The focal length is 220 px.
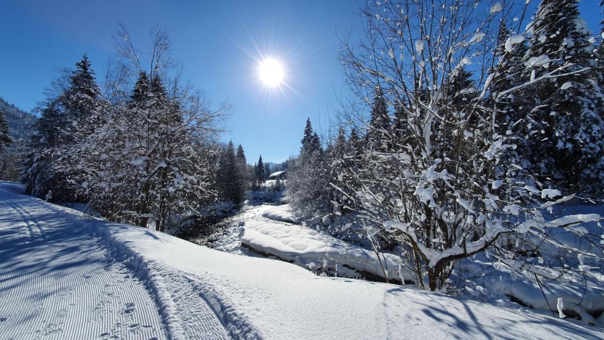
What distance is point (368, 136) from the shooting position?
4434 mm

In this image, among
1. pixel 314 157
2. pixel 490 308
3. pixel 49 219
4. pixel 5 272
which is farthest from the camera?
pixel 314 157

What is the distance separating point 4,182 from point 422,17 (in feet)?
133

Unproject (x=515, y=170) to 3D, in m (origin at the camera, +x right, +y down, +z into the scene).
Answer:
(2.73, 0.01, 2.82)

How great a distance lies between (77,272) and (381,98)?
4971 mm

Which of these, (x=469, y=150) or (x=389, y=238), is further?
(x=389, y=238)

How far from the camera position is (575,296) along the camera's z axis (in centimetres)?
523

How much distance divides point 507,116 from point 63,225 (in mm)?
16565

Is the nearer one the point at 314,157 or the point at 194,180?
the point at 194,180

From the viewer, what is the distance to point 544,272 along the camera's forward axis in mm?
2797

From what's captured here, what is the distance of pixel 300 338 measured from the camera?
1610 millimetres

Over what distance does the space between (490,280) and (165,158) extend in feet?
35.0

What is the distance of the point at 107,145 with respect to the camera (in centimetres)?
733

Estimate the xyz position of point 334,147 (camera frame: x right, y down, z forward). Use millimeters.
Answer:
(657, -449, 4410)

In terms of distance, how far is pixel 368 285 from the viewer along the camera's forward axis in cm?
269

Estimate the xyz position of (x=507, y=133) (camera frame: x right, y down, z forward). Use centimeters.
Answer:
(250, -45, 269)

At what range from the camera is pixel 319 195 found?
69.7 feet

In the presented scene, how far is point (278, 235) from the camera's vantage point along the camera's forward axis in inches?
471

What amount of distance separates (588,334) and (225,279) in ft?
10.6

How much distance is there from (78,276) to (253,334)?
265 centimetres

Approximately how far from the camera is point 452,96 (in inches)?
141

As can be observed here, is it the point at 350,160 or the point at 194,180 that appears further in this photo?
the point at 194,180

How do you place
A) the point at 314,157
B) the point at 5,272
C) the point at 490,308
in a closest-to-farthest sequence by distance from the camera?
the point at 490,308
the point at 5,272
the point at 314,157
